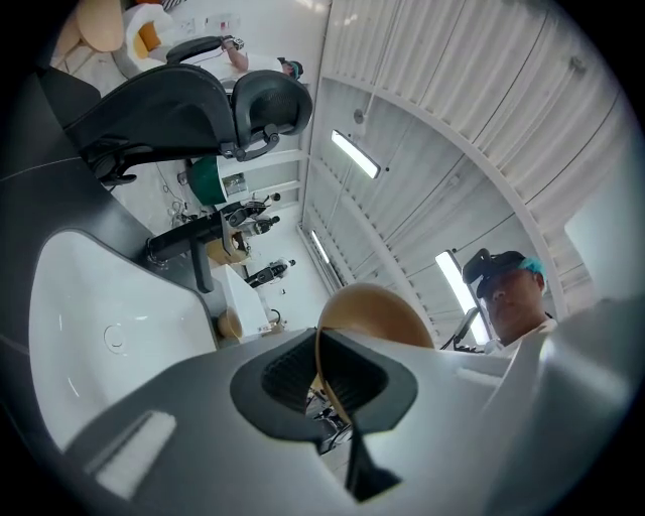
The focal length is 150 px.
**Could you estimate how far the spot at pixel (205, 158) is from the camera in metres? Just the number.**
2.06

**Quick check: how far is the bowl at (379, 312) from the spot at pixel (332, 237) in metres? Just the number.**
4.29

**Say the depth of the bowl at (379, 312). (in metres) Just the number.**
0.13

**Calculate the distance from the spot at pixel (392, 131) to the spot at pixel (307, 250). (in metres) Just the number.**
3.87

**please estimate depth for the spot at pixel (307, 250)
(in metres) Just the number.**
4.88

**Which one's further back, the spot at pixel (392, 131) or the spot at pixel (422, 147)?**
spot at pixel (392, 131)

